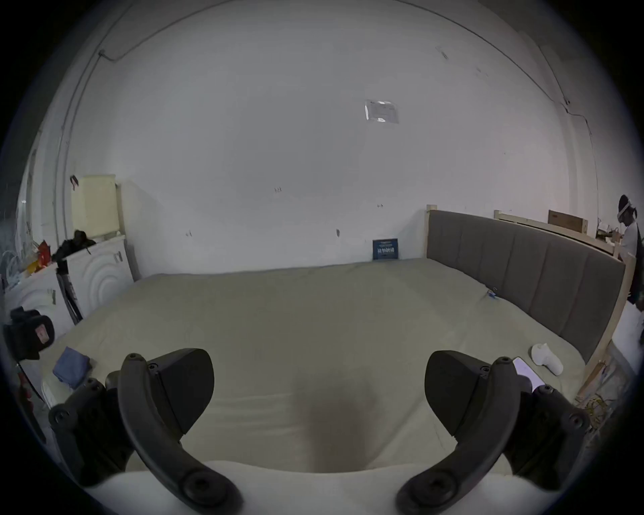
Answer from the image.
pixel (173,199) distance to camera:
98.3 cm.
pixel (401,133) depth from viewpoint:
99.2 cm.
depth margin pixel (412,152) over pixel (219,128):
13.5 cm.
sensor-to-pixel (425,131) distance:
99.0 cm.
